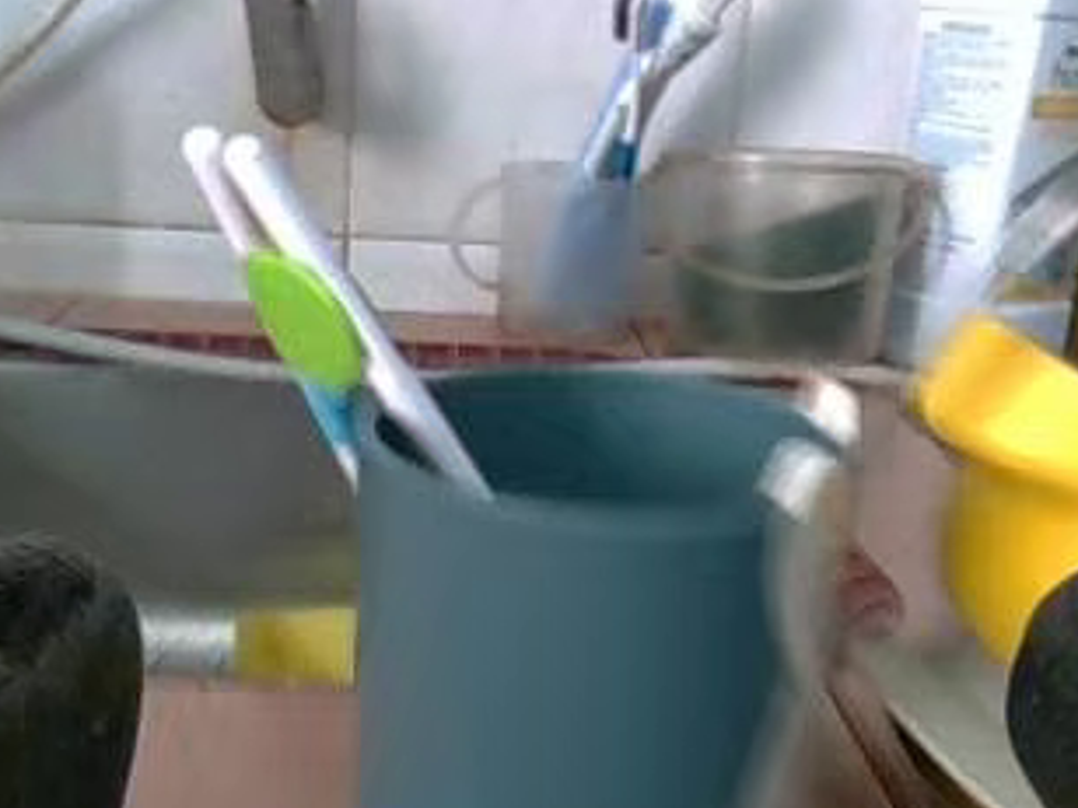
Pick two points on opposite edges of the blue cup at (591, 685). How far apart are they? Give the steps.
True span ≈ 7.6 cm
Opposite edges: (358, 685), (817, 685)
Apparent span = 817 − 358 = 459 px
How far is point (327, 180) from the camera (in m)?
0.693
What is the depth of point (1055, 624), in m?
0.098
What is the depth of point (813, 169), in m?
0.596
